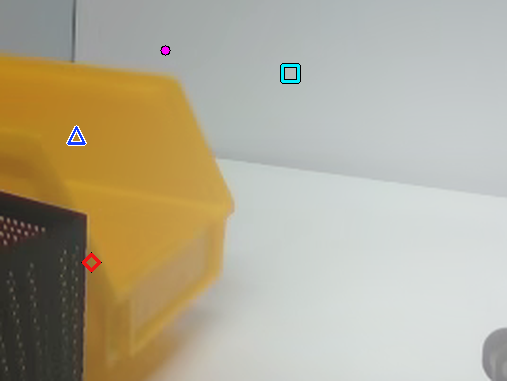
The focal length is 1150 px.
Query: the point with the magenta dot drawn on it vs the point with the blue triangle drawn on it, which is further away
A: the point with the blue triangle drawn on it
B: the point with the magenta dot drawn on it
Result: B
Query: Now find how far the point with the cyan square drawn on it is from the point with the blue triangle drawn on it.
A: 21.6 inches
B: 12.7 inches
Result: B
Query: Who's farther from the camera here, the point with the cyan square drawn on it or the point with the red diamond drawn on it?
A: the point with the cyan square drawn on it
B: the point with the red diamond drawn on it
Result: A
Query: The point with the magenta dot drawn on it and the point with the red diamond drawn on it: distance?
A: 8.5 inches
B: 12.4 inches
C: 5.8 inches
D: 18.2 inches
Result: D
